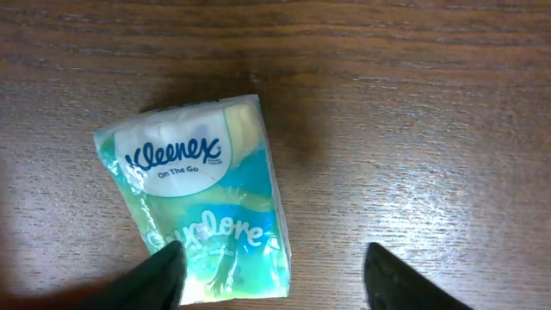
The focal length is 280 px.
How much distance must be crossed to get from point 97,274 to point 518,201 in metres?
0.204

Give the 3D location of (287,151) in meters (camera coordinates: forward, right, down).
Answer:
(0.115, 0.006, -0.001)

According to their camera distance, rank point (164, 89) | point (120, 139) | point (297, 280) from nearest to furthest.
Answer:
point (120, 139), point (164, 89), point (297, 280)

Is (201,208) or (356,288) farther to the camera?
(356,288)

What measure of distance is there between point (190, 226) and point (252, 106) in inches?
1.76

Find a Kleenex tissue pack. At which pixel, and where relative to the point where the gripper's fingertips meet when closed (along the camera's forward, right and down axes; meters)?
(199, 194), offset (-0.005, -0.023, -0.022)

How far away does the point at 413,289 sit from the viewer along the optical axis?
6.3cm

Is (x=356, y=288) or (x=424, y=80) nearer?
(x=424, y=80)

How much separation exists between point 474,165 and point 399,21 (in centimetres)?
6.8

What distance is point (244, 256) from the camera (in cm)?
9.9

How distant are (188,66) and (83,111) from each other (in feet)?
0.159

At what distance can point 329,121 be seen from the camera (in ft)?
0.362

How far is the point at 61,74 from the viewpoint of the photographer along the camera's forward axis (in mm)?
107

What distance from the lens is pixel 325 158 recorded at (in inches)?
4.57

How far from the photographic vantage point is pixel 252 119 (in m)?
0.086

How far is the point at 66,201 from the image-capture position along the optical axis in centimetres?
12.6

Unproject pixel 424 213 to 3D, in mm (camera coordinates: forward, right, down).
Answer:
(124, 68, 26)

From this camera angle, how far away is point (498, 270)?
135 millimetres
